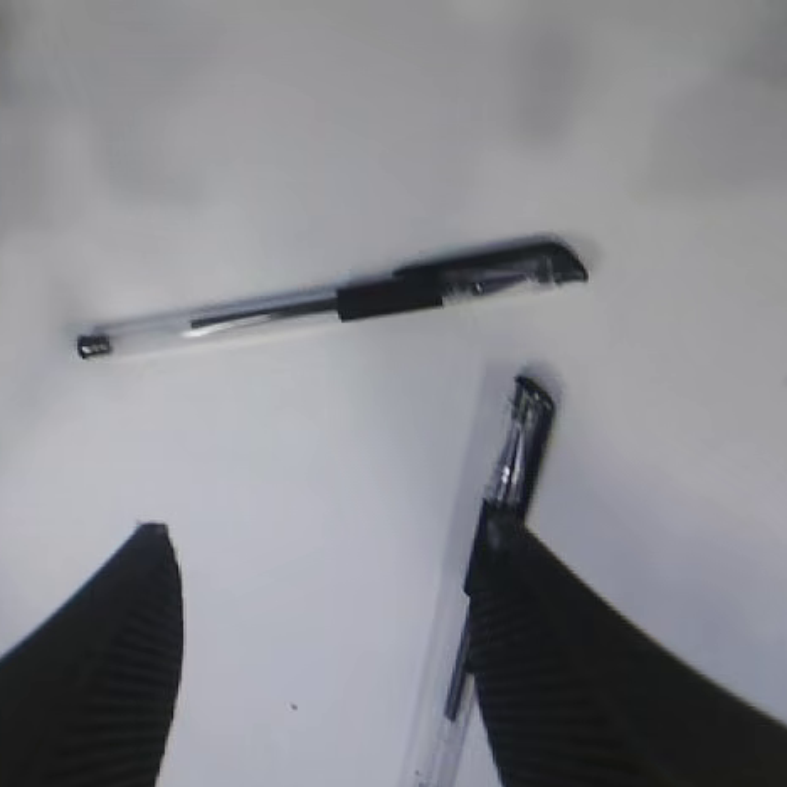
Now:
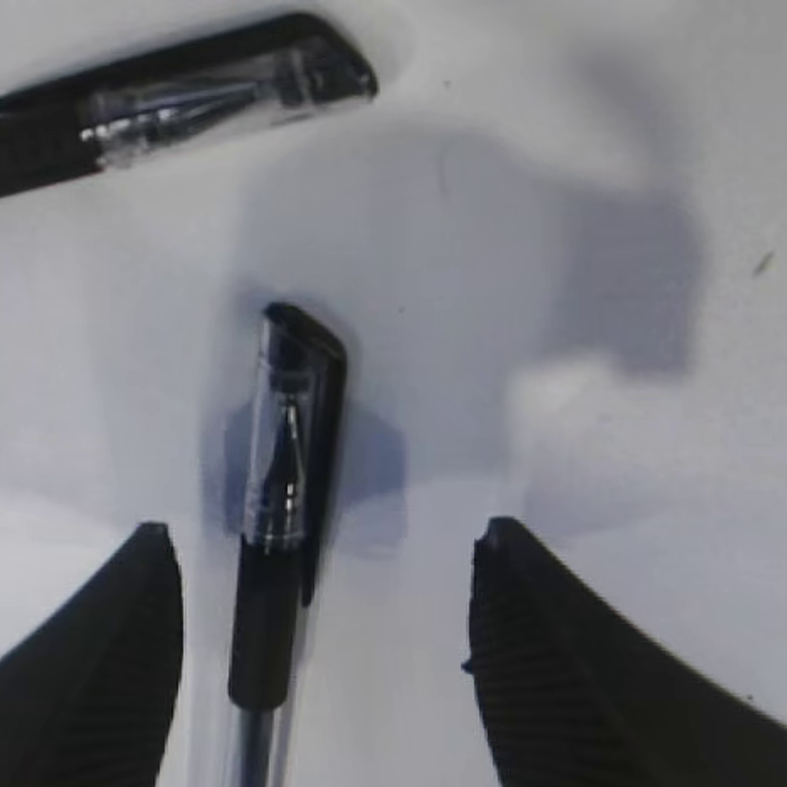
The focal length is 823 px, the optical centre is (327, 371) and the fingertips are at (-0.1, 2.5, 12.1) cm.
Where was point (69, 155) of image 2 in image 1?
[431, 298]
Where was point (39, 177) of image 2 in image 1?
[414, 307]
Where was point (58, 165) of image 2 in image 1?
[425, 302]
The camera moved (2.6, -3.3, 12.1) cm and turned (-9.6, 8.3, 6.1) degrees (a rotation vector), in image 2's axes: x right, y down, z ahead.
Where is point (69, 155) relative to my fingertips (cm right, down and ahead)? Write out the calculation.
Same point in image 1: (431, 298)
Lens distortion: small
With the camera's turn undone = (431, 298) rotated by (9.6, -8.3, -6.1) degrees = (296, 152)
Disparity in x = 296 − 69 = 227 px
Pixels from centre = 296 − 327 = -31 px
Depth = (focal length × move right − pixels from centre × move ahead) ÷ disparity = (823 × 2.6 − (-31) × 12.1) ÷ 227 = (2139.8 − (-375.1)) ÷ 227 = 2514.9 ÷ 227 = 11.1 cm
Right of the camera = (x − centre x) × depth ÷ focal length = (69 − 327) × 11.1 ÷ 823 = -3.5 cm
Down from the camera = (y − centre y) × depth ÷ focal length = (155 − 371) × 11.1 ÷ 823 = -2.9 cm
From the fingertips = (right, down, depth) − fingertips = (-3.5, -2.9, 11.1) − (-0.1, 2.5, 12.1) = (-3.4, -5.4, -1.0) cm
Is that point where the fingertips would close? no
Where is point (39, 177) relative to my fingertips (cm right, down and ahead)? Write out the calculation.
Same point in image 1: (414, 307)
Lens distortion: small
With the camera's turn undone = (414, 307) rotated by (9.6, -8.3, -6.1) degrees = (280, 163)
Disparity in x = 280 − 39 = 241 px
Pixels from centre = 280 − 327 = -47 px
Depth = (focal length × move right − pixels from centre × move ahead) ÷ disparity = (823 × 2.6 − (-47) × 12.1) ÷ 241 = (2139.8 − (-568.7)) ÷ 241 = 2708.5 ÷ 241 = 11.2 cm
Right of the camera = (x − centre x) × depth ÷ focal length = (39 − 327) × 11.2 ÷ 823 = -3.9 cm
Down from the camera = (y − centre y) × depth ÷ focal length = (177 − 371) × 11.2 ÷ 823 = -2.6 cm
From the fingertips = (right, down, depth) − fingertips = (-3.9, -2.6, 11.2) − (-0.1, 2.5, 12.1) = (-3.8, -5.1, -0.9) cm
Is that point where the fingertips would close? no
